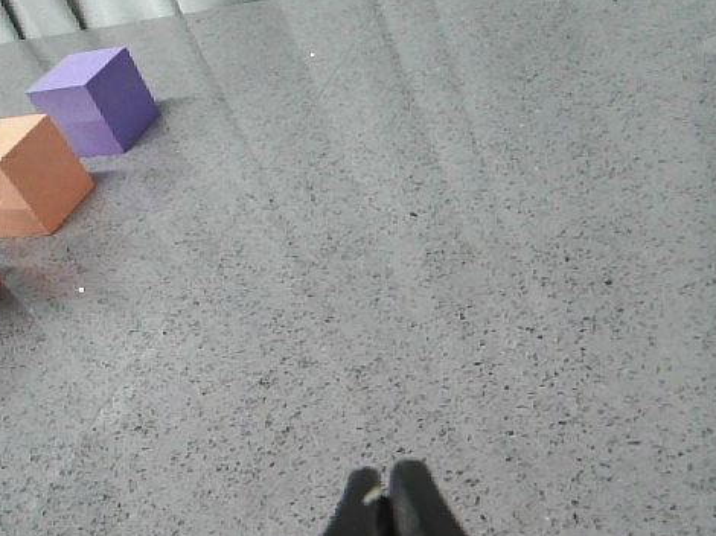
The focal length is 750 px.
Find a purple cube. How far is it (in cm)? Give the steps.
Location: (96, 98)
Edge pixels: (66, 59), (133, 142)
Apparent span = sqrt((133 - 66)^2 + (142 - 59)^2) = 107 px
Physical span: about 8.2 cm
Distance = focal length * physical span / apparent span = 750 * 8.2 / 107 = 57.5 cm
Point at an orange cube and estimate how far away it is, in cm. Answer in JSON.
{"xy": [19, 175], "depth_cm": 50.2}
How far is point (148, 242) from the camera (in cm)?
48.5
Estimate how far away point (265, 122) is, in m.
0.56
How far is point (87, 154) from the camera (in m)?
0.61
